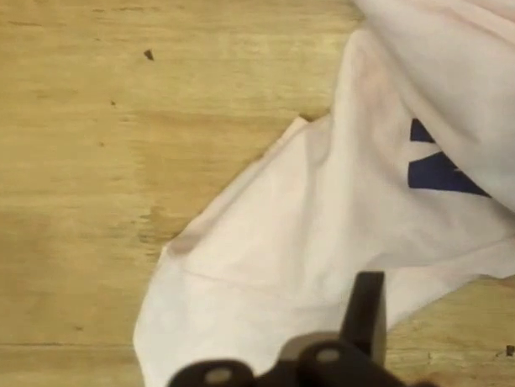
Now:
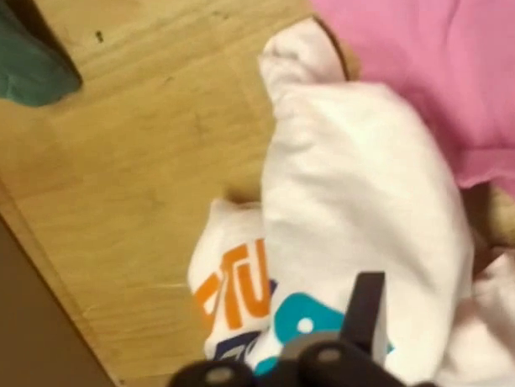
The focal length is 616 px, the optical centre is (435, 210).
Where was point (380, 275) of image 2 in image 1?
on the gripper
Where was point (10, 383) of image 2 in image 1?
out of view
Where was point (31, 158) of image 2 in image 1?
out of view
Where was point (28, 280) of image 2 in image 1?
out of view
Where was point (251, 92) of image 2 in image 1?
out of view
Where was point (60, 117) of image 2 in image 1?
out of view
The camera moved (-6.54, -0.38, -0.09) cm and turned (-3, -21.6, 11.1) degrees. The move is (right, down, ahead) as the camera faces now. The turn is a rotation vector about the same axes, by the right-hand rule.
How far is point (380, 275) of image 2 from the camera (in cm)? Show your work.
In image 1: it moves with the camera, so can't triangulate
Estimated depth: about 15.3 cm
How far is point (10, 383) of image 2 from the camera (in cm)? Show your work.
In image 1: out of view, so can't triangulate
Estimated depth: about 42.2 cm
